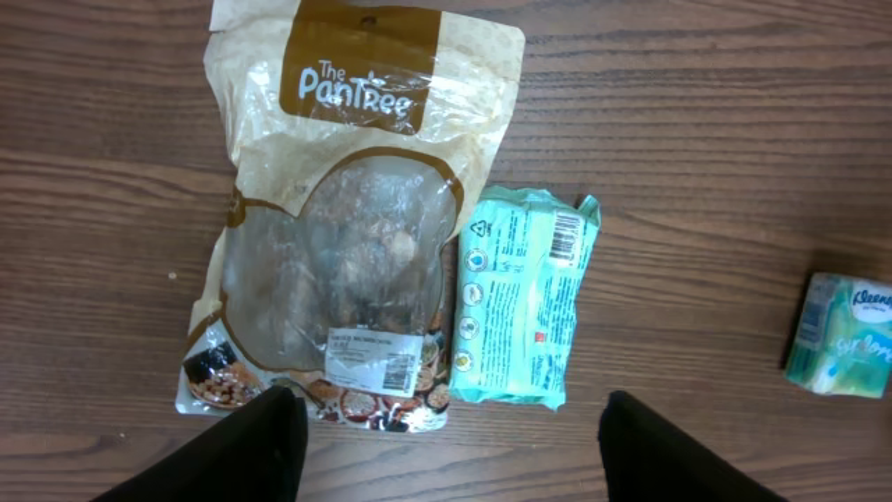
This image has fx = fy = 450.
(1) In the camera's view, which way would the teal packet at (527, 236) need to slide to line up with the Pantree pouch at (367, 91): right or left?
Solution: left
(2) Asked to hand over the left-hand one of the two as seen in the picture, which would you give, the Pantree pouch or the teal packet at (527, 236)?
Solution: the Pantree pouch
